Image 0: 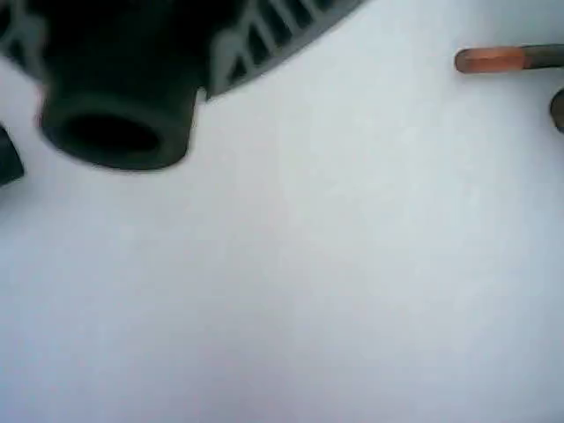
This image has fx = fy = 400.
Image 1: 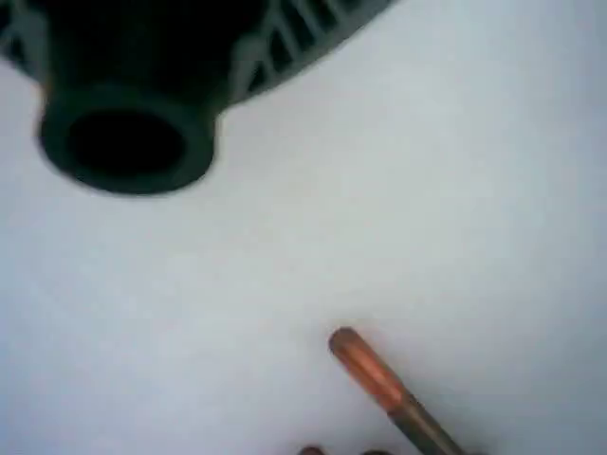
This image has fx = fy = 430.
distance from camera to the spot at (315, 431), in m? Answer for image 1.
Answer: about 0.20 m
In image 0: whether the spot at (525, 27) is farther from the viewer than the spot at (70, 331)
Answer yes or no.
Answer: no
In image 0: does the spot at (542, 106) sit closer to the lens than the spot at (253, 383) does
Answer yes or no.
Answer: yes
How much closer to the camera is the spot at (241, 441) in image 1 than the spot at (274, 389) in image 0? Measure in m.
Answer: 0.11 m
